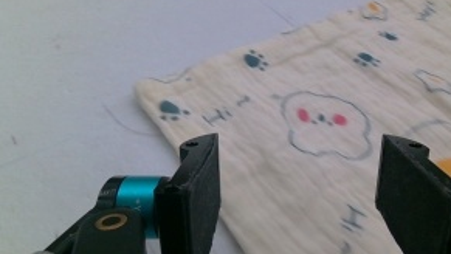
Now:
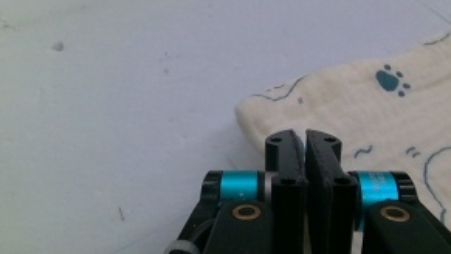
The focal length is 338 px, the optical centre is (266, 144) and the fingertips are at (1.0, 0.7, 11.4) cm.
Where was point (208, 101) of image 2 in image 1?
[94, 68]
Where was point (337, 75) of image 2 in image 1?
[215, 61]
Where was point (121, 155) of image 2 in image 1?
[16, 103]
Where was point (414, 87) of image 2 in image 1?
[270, 64]
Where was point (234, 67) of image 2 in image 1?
[119, 46]
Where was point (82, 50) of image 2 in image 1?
out of view
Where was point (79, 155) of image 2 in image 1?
out of view
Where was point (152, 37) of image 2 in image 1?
[47, 22]
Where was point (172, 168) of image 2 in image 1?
[60, 111]
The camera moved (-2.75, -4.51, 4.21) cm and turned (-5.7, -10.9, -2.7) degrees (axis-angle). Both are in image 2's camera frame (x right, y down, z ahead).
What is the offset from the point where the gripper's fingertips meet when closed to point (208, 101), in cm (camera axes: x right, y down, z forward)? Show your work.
In image 1: (94, 68)
Lens distortion: small
Corrected for the turn = (94, 68) rotated by (5.7, 10.9, 2.7) degrees = (169, 32)
Parallax in y = 32 - 101 = -69 px
Pixels from centre = 32 - 144 = -112 px
Depth = (focal length * move down - pixels from centre * move ahead) / parallax = (338 * (-4.51) - (-112) * 4.21) / (-69) = (-1524.38 - (-471.52)) / (-69) = -1052.86 / (-69) = 15.3 cm
Right of the camera = (x - centre x) * depth / focal length = (208 - 266) * 15.3 / 338 = -2.6 cm
Down from the camera = (y - centre y) * depth / focal length = (101 - 144) * 15.3 / 338 = -1.9 cm
From the fingertips = (right, down, depth) - fingertips = (-2.6, -1.9, 15.3) - (1.0, 0.7, 11.4) = (-3.6, -2.6, 3.9) cm
Between the fingers? no
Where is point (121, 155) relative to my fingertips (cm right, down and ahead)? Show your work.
In image 1: (16, 103)
Lens distortion: small
Corrected for the turn = (16, 103) rotated by (5.7, 10.9, 2.7) degrees = (104, 65)
Parallax in y = 65 - 155 = -90 px
Pixels from centre = 65 - 144 = -79 px
Depth = (focal length * move down - pixels from centre * move ahead) / parallax = (338 * (-4.51) - (-79) * 4.21) / (-90) = (-1524.38 - (-332.59)) / (-90) = -1191.79 / (-90) = 13.2 cm
Right of the camera = (x - centre x) * depth / focal length = (121 - 266) * 13.2 / 338 = -5.7 cm
Down from the camera = (y - centre y) * depth / focal length = (155 - 144) * 13.2 / 338 = 0.4 cm
From the fingertips = (right, down, depth) - fingertips = (-5.7, 0.4, 13.2) - (1.0, 0.7, 11.4) = (-6.7, -0.3, 1.8) cm
Between the fingers? no
